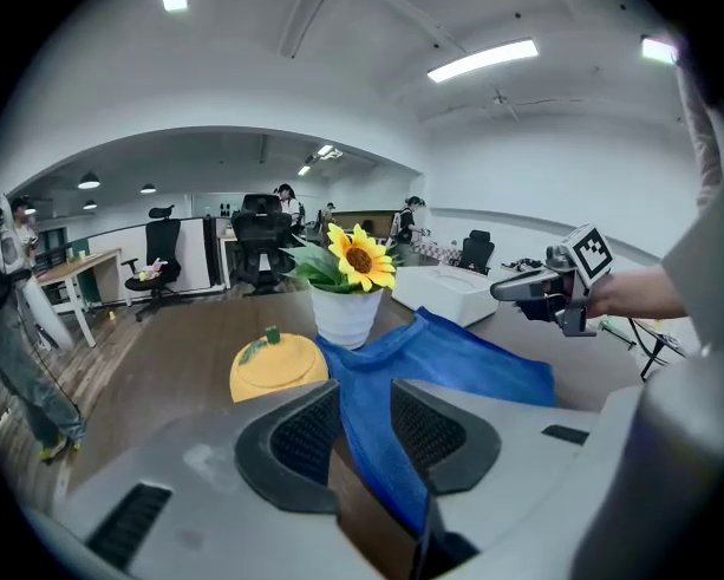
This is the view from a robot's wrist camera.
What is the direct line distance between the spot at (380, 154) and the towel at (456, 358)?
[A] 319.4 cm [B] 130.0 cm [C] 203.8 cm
[A]
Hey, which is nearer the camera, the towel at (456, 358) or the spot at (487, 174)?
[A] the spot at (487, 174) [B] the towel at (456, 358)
[B]
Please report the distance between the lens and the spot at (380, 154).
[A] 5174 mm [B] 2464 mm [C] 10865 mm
[B]
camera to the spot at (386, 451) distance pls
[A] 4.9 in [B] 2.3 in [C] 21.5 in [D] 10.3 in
[A]
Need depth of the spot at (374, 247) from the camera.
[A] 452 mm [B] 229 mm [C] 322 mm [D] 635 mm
[B]
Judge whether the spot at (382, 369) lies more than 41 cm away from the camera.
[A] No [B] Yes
[A]
